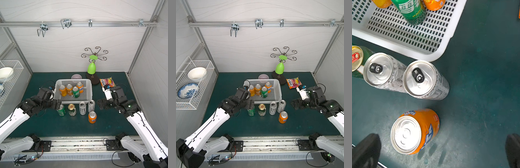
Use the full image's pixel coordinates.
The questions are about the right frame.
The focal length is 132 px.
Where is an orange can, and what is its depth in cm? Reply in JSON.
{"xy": [411, 133], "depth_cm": 21.6}
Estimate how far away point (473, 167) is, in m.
0.29
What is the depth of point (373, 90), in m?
0.38
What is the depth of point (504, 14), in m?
0.37
